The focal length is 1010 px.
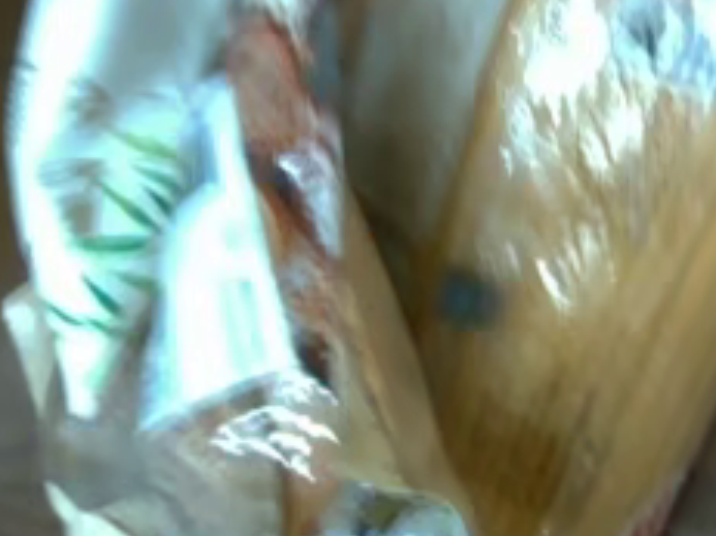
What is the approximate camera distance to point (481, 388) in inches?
6.87

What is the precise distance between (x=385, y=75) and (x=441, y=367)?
0.172 ft

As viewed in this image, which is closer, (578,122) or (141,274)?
(578,122)

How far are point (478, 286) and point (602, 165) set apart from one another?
0.094 ft

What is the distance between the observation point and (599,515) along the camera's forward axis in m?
0.167

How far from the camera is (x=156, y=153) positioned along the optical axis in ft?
0.650

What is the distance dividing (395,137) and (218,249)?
0.039 metres

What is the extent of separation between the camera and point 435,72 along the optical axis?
173 mm

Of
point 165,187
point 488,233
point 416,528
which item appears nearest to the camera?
point 416,528

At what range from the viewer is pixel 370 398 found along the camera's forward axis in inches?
6.08

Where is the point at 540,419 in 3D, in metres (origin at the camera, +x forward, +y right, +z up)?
(0.168, 0.030, -0.025)

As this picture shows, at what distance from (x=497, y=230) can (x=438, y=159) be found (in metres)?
0.017

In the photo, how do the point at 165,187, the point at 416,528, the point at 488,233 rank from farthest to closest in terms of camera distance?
the point at 165,187 > the point at 488,233 > the point at 416,528

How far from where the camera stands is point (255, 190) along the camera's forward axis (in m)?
0.161

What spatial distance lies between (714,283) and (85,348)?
128 mm

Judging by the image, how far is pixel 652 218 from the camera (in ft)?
0.509

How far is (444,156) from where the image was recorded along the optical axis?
6.78 inches

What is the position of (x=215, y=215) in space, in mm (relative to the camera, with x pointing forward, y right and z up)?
(165, -24, 9)

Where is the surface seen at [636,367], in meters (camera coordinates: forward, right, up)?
(0.160, 0.043, -0.015)

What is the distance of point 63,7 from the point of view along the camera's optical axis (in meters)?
0.199

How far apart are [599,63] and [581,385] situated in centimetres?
5.0

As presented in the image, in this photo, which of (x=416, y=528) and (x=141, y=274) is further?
(x=141, y=274)
